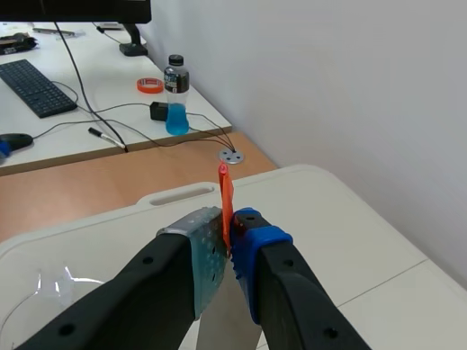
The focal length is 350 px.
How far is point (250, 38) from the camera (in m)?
0.94
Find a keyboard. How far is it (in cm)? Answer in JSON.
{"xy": [30, 85], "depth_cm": 109.2}
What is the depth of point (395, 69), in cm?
62.2
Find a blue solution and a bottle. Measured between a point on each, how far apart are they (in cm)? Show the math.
Blue solution: at (176, 123), depth ≈ 102.5 cm
Bottle: at (176, 76), depth ≈ 92.0 cm
Offset across the image ≈ 10.2 cm
Depth offset = 102.5 − 92.0 = 10.5 cm
Distance = √(offset across the image² + depth offset²) = √(10.2² + 10.5²) = 14.6 cm
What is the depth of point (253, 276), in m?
0.10
